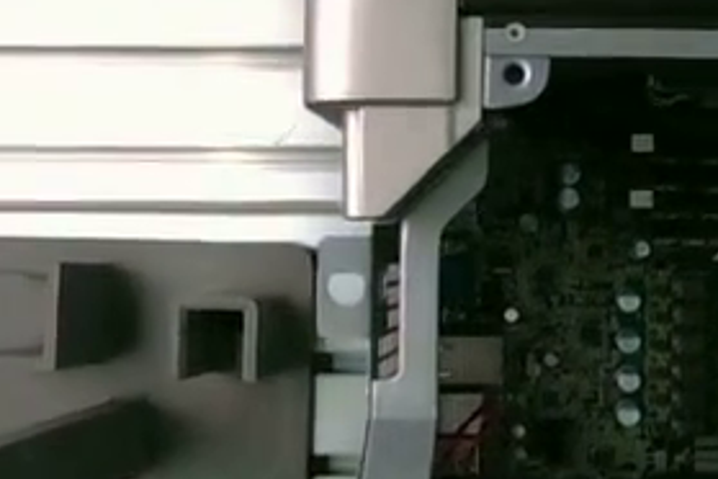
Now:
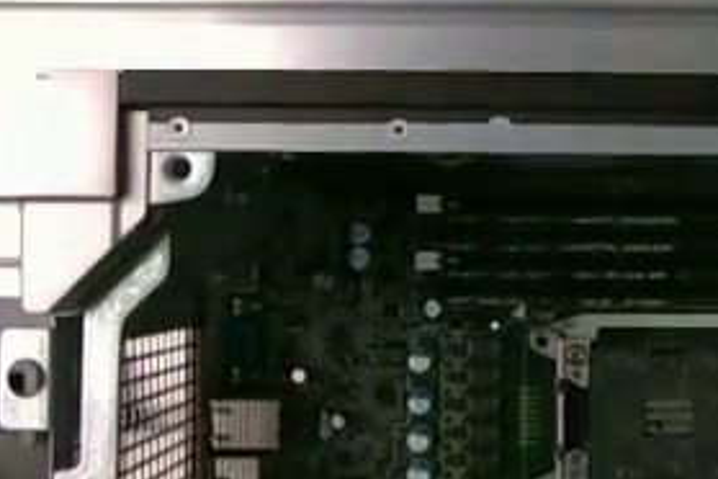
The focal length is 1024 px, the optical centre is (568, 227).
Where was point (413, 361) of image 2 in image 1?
[622, 301]
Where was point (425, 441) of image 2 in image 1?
[636, 380]
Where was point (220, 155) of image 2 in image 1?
[554, 61]
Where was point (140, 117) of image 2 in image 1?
[476, 22]
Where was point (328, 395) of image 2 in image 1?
[535, 335]
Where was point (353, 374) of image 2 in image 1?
[560, 315]
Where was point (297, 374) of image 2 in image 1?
[510, 314]
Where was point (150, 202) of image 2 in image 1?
[484, 107]
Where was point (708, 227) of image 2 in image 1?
out of view
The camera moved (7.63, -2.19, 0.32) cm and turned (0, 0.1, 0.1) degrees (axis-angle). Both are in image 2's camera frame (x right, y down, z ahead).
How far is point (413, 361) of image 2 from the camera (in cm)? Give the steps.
Same point in image 1: (622, 301)
Lens distortion: small
Without the rotation = (622, 301) rotated by (0, -0.1, -0.1) degrees = (620, 301)
Parallax in x = 620 − 413 = 207 px
Pixels from centre = 620 − 568 = 52 px
Depth = (focal length × move right − pixels from centre × move ahead) ÷ parallax = (1024 × 7.63 − 52 × 0.32) ÷ 207 = (7813.12 − 16.64) ÷ 207 = 7796.48 ÷ 207 = 37.7 cm
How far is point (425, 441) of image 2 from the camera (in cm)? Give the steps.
Same point in image 1: (636, 380)
Lens distortion: small
Without the rotation = (636, 380) rotated by (0, -0.1, -0.1) degrees = (634, 380)
Parallax in x = 634 − 425 = 209 px
Pixels from centre = 634 − 568 = 66 px
Depth = (focal length × move right − pixels from centre × move ahead) ÷ parallax = (1024 × 7.63 − 66 × 0.32) ÷ 209 = (7813.12 − 21.12) ÷ 209 = 7792 ÷ 209 = 37.3 cm
